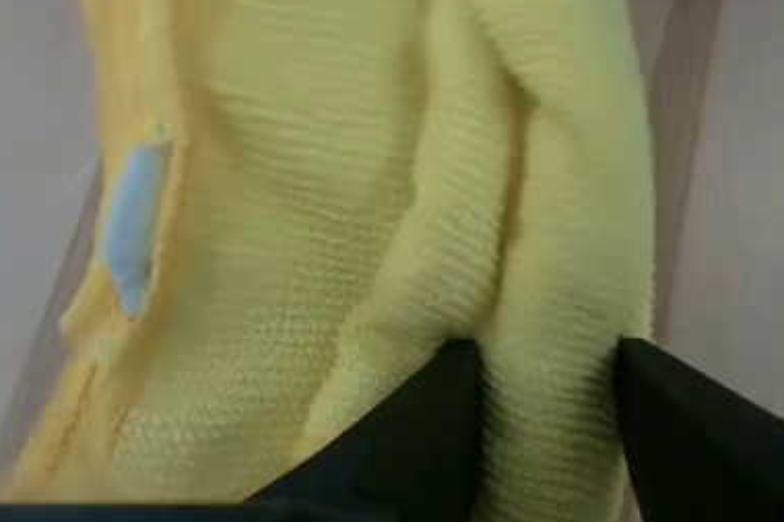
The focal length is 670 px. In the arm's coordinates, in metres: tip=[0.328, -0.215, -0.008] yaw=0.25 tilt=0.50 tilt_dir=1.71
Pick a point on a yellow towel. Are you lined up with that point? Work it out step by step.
Yellow towel: pixel (362, 38)
Where the gripper would land: (542, 370)
Error right in the picture ~ -0.030 m
Error up in the picture ~ 0.054 m
Picture right, in the arm's axes = (cos(yaw), sin(yaw)) = (cos(0.25), sin(0.25)) = (0.969, 0.247)
Picture up, in the arm's axes = (-sin(yaw), cos(yaw)) = (-0.247, 0.969)
Move = error right * picture right + error up * picture up = -0.030 * (0.969, 0.247) + 0.054 * (-0.247, 0.969) = (-0.042, 0.045) m
Goal = tip + move = (0.328, -0.215) + (-0.042, 0.045) = (0.286, -0.170) m
Distance to move = sqrt((-0.042)**2 + 0.045**2) = 0.062 m
Lined up (within 0.02 m)? 0.062 >= 0.02, so no
